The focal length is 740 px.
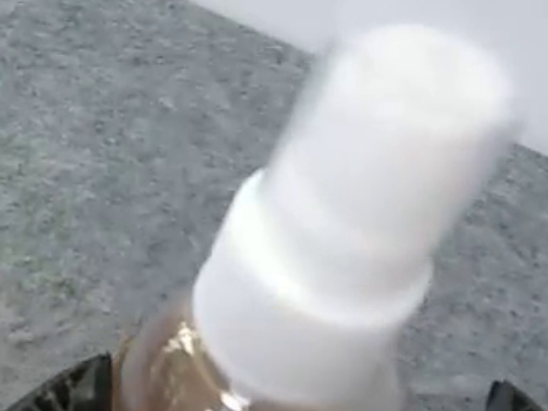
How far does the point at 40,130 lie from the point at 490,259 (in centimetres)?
19.4

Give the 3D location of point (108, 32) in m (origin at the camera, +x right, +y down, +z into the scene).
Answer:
(-0.078, -0.082, 0.351)

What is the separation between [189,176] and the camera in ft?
1.008

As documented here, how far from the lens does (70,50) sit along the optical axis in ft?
1.114

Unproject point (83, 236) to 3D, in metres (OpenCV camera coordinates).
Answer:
(-0.073, 0.012, 0.280)

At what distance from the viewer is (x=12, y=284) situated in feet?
0.847

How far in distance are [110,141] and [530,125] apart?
0.622ft

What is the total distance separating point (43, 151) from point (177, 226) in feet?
0.218

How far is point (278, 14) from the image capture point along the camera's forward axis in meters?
0.363

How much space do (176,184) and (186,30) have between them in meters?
0.095

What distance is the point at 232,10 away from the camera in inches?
14.70

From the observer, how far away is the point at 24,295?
255 millimetres

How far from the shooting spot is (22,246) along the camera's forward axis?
0.888 feet

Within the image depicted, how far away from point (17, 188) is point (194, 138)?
78mm

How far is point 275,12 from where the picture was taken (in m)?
0.363

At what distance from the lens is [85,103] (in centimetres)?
32.3

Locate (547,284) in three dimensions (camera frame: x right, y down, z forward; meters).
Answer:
(0.109, 0.032, 0.312)

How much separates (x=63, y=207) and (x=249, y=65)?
0.116 metres
